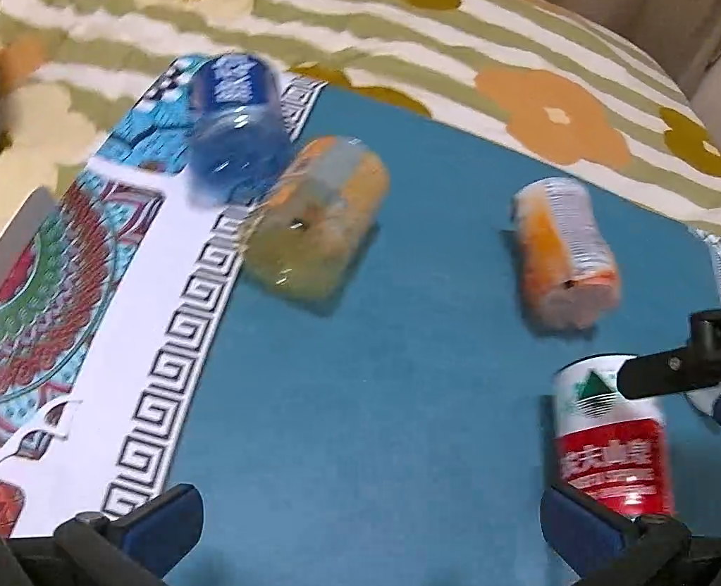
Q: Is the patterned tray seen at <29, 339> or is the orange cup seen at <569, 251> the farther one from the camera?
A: orange cup
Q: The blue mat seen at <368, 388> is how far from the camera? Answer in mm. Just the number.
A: 273
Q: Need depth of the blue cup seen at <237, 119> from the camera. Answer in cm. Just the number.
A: 28.5
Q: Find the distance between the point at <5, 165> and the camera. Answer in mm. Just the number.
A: 524
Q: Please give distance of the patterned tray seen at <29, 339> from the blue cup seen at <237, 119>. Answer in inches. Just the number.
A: 6.5
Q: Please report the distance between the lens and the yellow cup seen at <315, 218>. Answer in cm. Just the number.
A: 25.4
